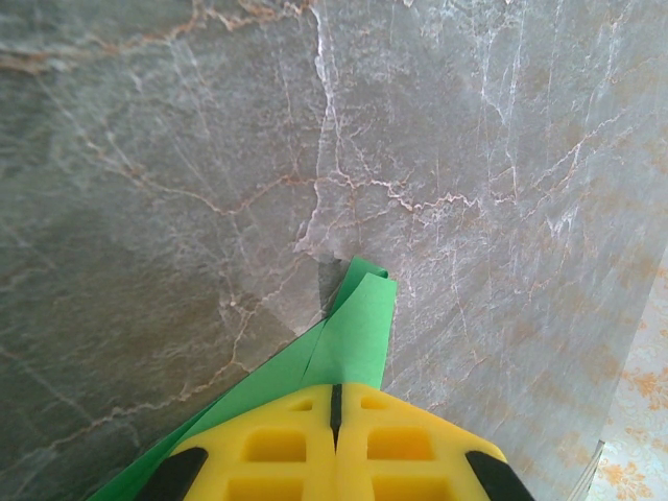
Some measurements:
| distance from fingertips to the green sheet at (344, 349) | 1.5 centimeters |
